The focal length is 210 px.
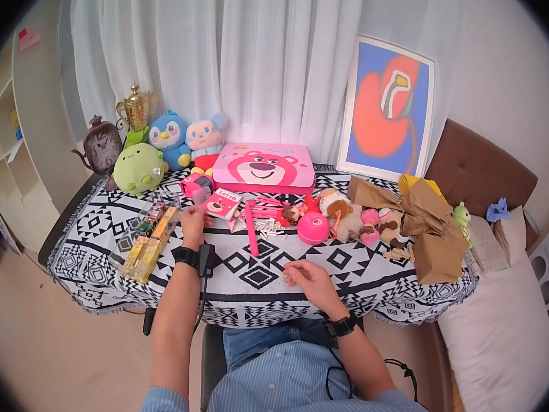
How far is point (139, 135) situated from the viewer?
0.587 m

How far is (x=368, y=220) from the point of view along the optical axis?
53.7 cm

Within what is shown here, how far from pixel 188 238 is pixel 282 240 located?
0.230 m

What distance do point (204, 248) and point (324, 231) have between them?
287 mm

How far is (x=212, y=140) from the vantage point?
67.8cm

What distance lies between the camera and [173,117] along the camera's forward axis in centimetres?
64.0

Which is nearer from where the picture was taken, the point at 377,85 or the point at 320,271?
the point at 320,271

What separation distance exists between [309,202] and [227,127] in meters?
0.409

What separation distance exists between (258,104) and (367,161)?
0.453 m

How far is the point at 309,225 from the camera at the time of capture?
0.502m

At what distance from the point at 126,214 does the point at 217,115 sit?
45.8cm

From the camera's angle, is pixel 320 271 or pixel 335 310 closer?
pixel 335 310

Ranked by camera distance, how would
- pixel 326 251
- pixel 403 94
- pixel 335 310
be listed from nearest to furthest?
pixel 335 310
pixel 326 251
pixel 403 94

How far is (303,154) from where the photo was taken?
717 millimetres

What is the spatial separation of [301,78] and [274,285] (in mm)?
618

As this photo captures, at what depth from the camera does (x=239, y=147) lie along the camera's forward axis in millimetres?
734

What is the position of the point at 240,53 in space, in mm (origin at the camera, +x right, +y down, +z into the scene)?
(-109, -486, 533)

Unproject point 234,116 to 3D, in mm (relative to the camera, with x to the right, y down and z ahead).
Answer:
(-141, -321, 694)

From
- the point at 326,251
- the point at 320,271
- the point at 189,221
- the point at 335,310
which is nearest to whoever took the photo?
the point at 335,310

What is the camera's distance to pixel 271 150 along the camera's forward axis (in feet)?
2.397

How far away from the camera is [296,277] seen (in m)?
0.396

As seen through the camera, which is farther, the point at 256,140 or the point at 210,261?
the point at 256,140

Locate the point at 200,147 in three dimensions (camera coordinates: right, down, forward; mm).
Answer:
(-255, -203, 674)
